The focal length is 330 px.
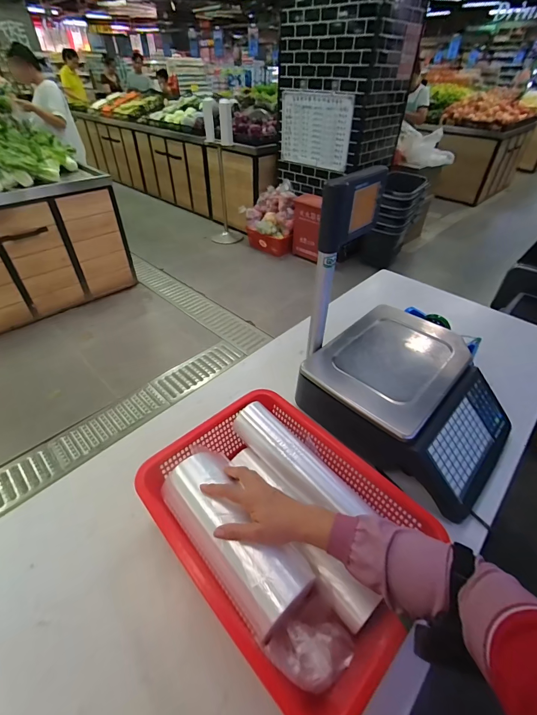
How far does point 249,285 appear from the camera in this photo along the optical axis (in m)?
2.487

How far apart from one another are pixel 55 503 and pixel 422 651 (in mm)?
643

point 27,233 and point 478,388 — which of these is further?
point 27,233

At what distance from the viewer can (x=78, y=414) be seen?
1924 millimetres

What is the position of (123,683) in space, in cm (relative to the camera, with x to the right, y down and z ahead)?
(-19.2, 43.3, 44.1)

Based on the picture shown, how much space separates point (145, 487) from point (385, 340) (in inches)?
23.01

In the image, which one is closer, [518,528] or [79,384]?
[518,528]

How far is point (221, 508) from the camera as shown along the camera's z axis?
500mm

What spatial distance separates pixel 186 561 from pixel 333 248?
0.549 m

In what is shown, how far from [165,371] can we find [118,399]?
33.3cm

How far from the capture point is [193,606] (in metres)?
0.489

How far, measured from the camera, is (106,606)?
0.501m

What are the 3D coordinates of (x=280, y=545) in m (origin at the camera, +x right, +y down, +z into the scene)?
(0.016, 0.255, 0.450)

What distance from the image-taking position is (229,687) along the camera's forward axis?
43.1 centimetres

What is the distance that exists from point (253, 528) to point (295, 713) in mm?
182

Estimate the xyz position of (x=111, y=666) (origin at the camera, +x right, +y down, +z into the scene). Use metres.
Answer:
(-0.214, 0.423, 0.453)

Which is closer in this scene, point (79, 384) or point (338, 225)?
point (338, 225)

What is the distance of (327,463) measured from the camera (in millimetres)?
599

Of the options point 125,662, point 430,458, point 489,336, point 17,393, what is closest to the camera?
point 125,662

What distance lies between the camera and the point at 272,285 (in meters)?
2.477

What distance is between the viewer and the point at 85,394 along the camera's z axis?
6.740 feet

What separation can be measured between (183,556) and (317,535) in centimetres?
18.2

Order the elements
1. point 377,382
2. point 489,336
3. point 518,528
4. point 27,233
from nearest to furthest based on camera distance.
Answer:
point 377,382
point 489,336
point 518,528
point 27,233
